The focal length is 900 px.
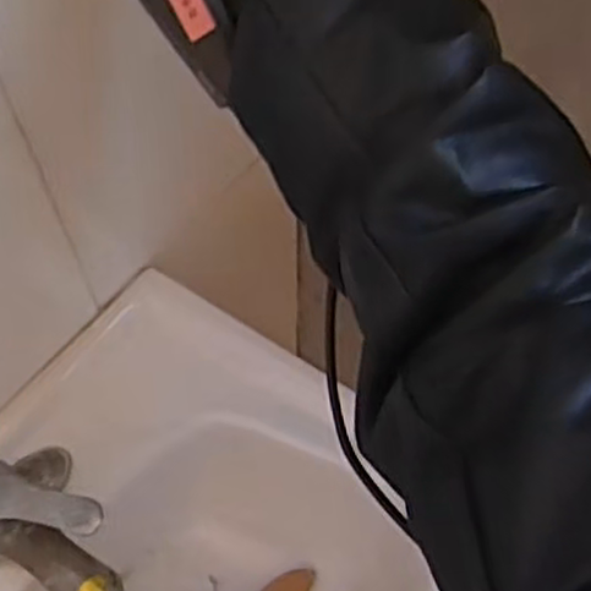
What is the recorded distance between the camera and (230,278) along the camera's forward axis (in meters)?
0.735

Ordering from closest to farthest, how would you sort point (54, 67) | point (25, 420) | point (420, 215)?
point (420, 215), point (54, 67), point (25, 420)

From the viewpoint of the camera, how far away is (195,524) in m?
0.733

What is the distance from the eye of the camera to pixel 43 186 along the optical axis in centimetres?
57.1

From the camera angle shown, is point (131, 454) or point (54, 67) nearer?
point (54, 67)

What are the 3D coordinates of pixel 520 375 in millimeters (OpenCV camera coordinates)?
(70, 25, 278)

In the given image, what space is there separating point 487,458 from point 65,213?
41.4 centimetres

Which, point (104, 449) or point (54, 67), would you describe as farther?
point (104, 449)

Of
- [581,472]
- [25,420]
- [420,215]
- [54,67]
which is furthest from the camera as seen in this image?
[25,420]

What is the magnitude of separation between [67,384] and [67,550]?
0.497 feet

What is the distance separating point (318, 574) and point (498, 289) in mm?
464

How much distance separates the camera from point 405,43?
0.332 m

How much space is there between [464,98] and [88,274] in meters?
0.423

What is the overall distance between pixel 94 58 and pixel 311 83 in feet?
0.808

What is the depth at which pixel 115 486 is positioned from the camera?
71.9 cm

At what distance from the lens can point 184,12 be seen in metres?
0.385

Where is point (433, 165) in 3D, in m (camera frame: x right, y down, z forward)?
(0.049, -0.045, 0.324)

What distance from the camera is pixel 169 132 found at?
2.174 ft

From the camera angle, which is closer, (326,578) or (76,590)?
(76,590)

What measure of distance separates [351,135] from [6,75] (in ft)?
0.782

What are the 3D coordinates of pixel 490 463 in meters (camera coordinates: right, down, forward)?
(0.060, 0.052, 0.276)

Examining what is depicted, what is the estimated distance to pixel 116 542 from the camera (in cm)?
72.8

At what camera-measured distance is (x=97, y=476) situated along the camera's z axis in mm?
716
